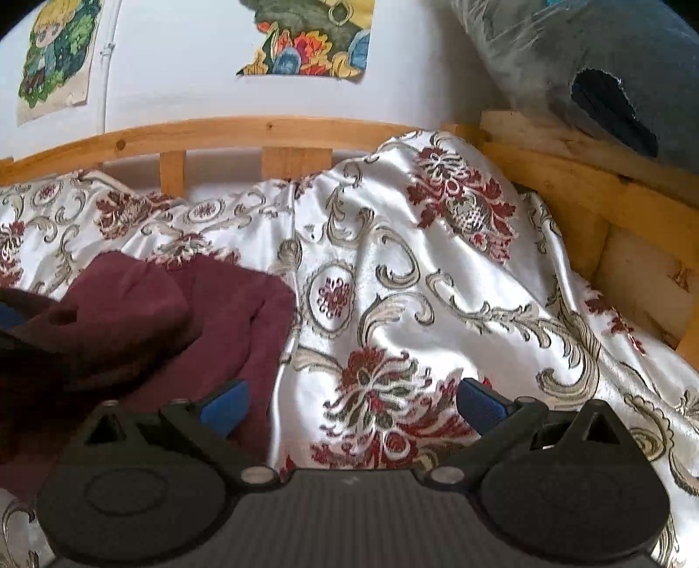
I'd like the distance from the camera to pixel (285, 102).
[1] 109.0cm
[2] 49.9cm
2
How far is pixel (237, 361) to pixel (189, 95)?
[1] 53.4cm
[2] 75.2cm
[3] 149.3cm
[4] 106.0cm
1
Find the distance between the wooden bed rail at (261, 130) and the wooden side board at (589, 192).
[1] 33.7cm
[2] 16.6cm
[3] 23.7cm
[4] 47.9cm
4
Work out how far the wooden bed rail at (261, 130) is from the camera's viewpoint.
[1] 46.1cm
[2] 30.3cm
1
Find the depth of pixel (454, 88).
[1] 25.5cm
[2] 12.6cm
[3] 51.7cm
3
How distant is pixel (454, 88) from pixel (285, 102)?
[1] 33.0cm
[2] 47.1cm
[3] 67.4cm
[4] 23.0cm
1
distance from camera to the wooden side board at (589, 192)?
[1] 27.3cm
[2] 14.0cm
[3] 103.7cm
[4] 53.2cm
1
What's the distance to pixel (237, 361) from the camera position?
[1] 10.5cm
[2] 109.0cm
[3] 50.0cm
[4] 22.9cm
4
